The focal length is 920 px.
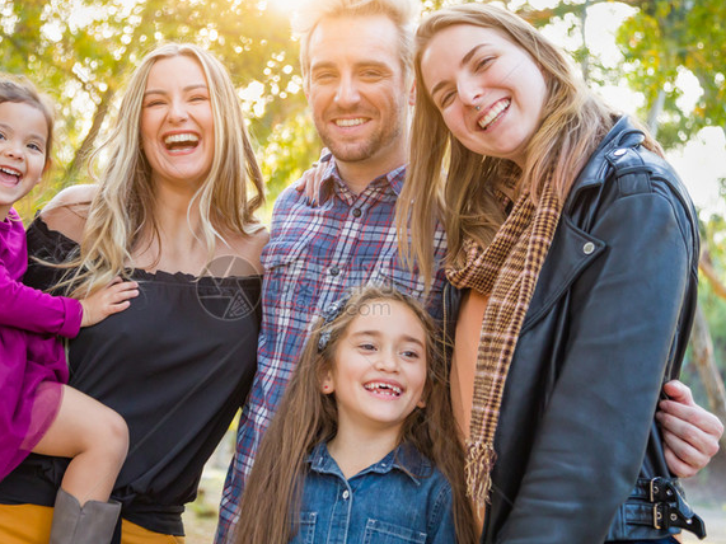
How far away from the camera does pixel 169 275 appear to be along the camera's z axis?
8.87 ft

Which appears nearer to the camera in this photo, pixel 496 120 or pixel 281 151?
pixel 496 120

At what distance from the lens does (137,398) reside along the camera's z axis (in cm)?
255

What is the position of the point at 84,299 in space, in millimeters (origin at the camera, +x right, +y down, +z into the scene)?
(-804, 79, 2604)

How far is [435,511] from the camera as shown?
2268mm

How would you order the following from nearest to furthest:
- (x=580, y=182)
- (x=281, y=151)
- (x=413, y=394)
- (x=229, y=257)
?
(x=580, y=182) → (x=413, y=394) → (x=229, y=257) → (x=281, y=151)

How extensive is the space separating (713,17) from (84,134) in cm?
415

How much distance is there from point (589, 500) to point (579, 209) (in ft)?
1.90

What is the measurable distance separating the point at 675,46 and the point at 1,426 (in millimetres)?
5904

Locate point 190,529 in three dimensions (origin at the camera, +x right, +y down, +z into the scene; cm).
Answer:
(-211, 315, 1105)

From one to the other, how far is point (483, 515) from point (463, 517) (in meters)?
0.27

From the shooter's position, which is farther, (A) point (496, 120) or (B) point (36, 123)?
(B) point (36, 123)

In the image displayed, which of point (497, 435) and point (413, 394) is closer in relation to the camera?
point (497, 435)

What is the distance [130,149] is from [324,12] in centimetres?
73

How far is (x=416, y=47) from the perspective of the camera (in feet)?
7.55

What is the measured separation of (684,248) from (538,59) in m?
0.62

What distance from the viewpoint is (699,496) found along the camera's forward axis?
22745 millimetres

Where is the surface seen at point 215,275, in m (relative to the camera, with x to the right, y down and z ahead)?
(-0.45, 0.01, 2.75)

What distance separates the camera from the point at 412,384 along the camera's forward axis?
2.39m

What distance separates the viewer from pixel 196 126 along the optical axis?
2782mm

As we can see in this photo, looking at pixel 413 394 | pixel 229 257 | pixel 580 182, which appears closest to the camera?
pixel 580 182

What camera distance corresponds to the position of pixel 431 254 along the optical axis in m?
2.48

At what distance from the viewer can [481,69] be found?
2143 mm
